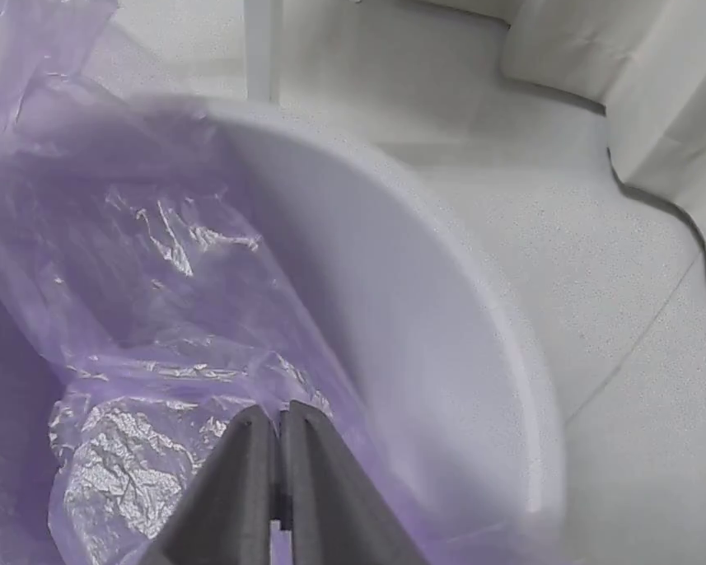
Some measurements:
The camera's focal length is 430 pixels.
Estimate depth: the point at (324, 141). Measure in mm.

Roughly 137 mm.

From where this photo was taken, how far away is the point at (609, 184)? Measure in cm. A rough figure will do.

Maybe 49 cm.

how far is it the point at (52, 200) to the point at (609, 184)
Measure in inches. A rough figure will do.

Just about 22 in.

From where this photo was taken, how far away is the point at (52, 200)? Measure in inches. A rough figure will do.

The depth is 5 in.

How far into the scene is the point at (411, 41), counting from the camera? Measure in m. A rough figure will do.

It's roughly 0.56 m from the lens.

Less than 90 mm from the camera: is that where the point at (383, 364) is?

No.

